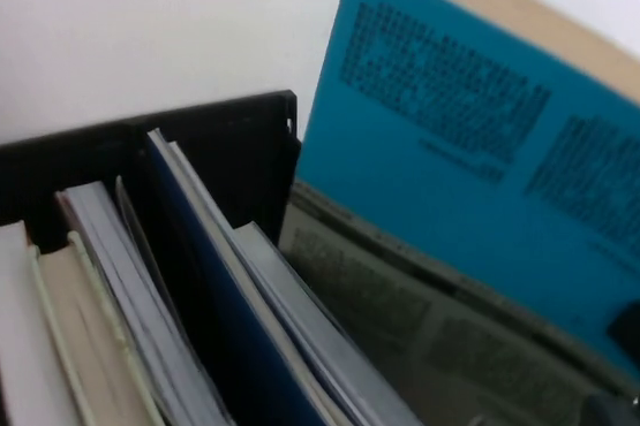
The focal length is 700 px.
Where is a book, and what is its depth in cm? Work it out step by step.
Position in the image: (195, 410)
Opposite edges: (148, 373), (193, 350)
Size in the image = sqrt((193 - 148)**2 + (373 - 350)**2) = 51 px
Real size ~ 2.0 cm
Distance = focal length * real size / size in the image = 700 * 2.0 / 51 = 27.5 cm
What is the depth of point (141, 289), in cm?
31.4
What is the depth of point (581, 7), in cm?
43.9
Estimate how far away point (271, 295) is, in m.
0.289
